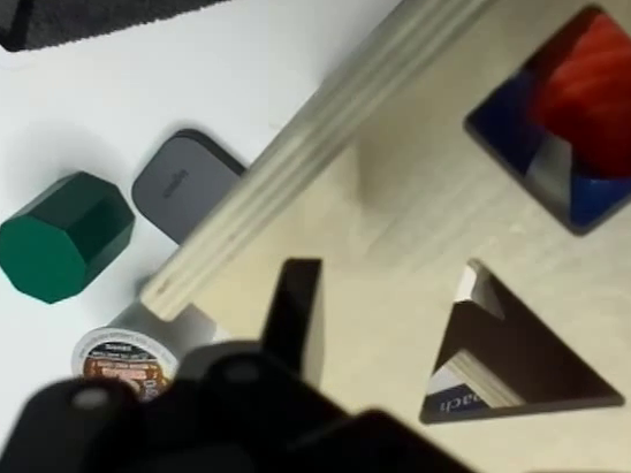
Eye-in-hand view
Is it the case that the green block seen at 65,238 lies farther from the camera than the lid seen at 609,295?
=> Yep.
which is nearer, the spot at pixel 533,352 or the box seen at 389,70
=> The box seen at 389,70.
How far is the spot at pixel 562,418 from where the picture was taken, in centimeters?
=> 19.2 centimeters.
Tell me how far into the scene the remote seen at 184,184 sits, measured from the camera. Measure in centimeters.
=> 34.2 centimeters.
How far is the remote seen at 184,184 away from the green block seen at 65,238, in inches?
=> 1.9 inches.
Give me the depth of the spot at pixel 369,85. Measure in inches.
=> 6.1 inches.
